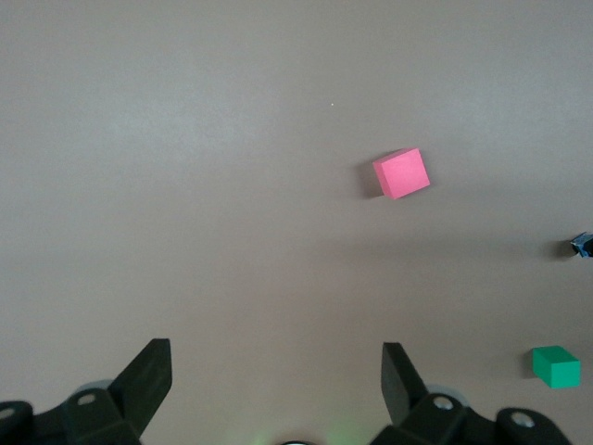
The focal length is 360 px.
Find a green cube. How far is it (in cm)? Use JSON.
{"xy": [557, 366], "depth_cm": 61.5}
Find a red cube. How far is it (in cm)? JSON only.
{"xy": [402, 174], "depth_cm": 53.6}
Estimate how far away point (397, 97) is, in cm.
57.1
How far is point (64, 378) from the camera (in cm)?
67.0
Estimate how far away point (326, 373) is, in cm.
67.0
